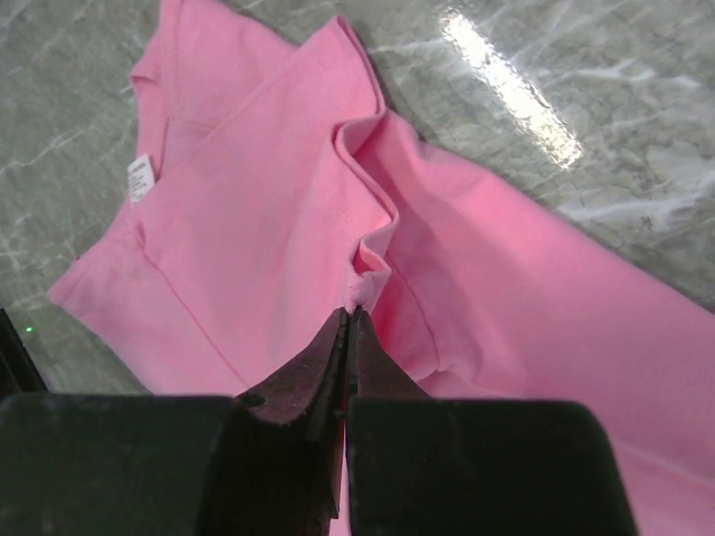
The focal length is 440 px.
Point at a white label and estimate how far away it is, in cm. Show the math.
Pixel: (142, 181)
Endpoints: (140, 157), (142, 197)
Span in pixels = √((142 - 140)² + (197 - 157)²) = 40 px
True span ≈ 2.6 cm
Depth = focal length · true span / span in pixels = 440 · 2.6 / 40 = 28.6 cm
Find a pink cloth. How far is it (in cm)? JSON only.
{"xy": [298, 203], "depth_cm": 22.7}
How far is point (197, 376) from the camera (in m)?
0.28
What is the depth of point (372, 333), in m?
0.12
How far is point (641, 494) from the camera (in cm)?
17.8
